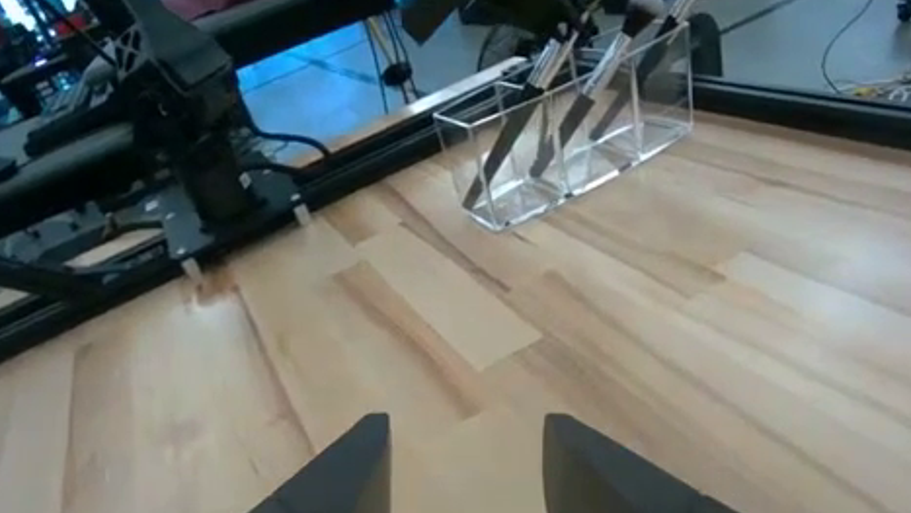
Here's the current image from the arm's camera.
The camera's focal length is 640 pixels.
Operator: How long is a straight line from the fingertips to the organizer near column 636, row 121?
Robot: 15.9 in
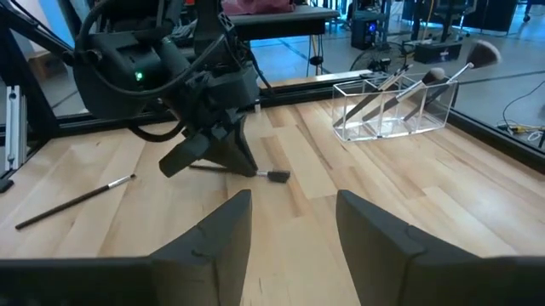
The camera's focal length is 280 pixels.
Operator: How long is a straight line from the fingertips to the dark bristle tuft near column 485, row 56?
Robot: 16.6 in
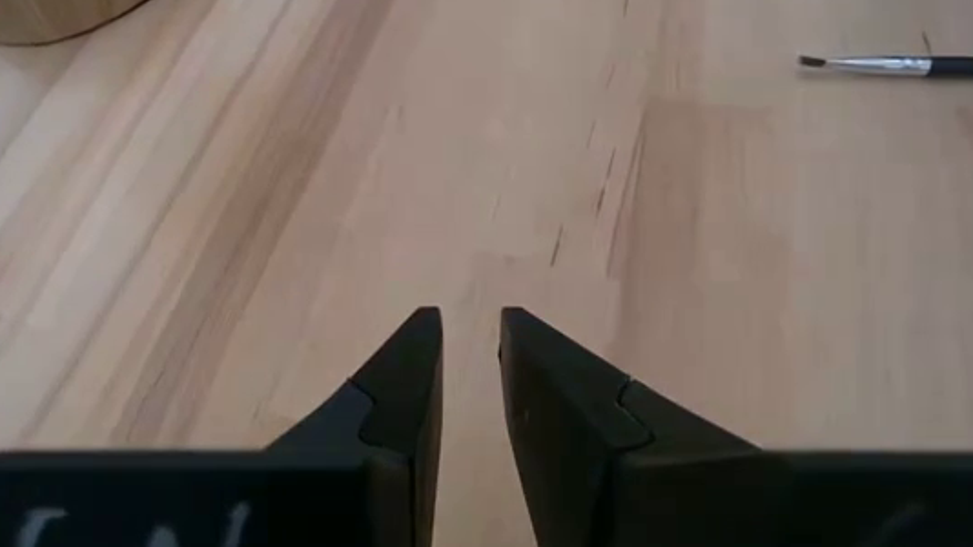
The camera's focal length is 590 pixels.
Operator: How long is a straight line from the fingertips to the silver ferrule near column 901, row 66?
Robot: 7.6 in
